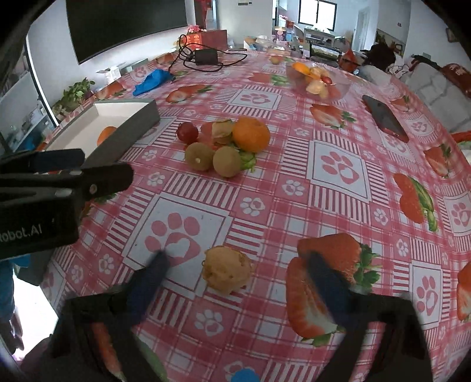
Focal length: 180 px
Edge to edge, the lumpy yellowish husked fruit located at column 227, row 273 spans 3.0 centimetres.
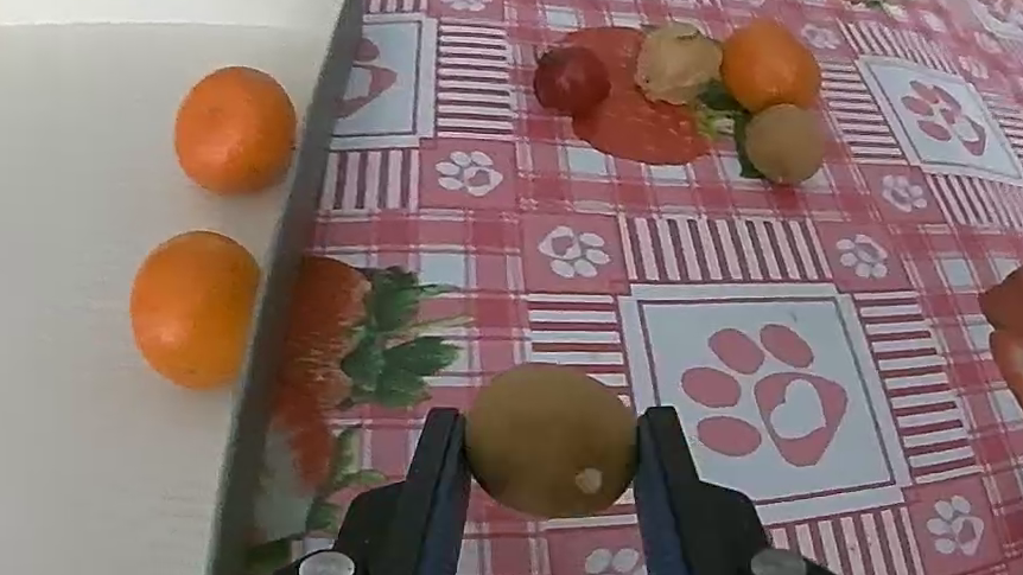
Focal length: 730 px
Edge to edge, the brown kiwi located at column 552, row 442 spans 2.7 centimetres.
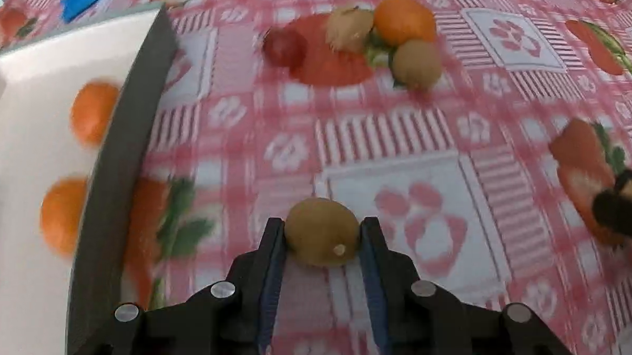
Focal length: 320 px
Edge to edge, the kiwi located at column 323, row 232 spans 2.6 centimetres.
